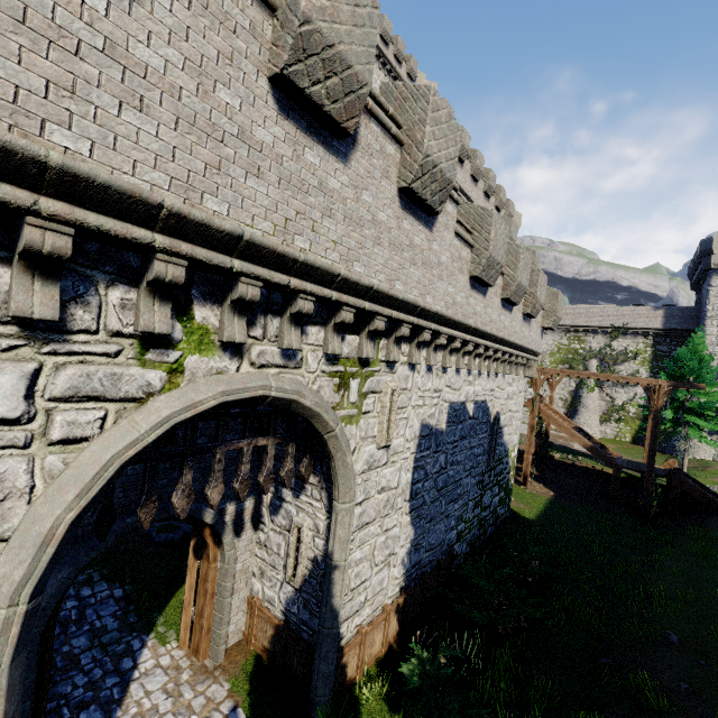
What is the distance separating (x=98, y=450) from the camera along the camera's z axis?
3.65 m

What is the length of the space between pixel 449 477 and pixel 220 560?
703 cm

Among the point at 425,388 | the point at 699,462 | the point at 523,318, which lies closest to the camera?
the point at 425,388

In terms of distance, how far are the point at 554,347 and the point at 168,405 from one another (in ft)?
171

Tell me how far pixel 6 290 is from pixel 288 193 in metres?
3.14

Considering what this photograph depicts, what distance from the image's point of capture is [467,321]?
10047 mm

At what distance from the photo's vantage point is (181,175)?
145 inches

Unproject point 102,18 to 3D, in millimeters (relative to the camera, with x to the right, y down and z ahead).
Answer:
(-2181, -2897, 3055)

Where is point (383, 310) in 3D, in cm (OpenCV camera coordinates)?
(46, -94, 689)

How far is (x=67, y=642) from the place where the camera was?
8.07m

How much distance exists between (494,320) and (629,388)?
4177 cm

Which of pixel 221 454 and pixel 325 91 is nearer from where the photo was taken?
pixel 325 91

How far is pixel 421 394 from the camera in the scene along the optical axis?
31.1 feet

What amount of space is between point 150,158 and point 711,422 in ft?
111

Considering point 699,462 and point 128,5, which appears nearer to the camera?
point 128,5

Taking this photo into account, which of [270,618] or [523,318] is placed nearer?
[270,618]

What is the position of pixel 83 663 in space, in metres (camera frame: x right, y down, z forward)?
(-5.85, 6.47, 7.63)

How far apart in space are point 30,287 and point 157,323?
1.06 meters

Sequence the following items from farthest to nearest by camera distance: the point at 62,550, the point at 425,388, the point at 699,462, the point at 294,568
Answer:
the point at 699,462
the point at 425,388
the point at 294,568
the point at 62,550

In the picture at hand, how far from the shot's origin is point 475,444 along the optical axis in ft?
43.5

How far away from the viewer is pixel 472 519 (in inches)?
549

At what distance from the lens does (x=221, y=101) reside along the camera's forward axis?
12.9 feet

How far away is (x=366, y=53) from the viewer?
492cm
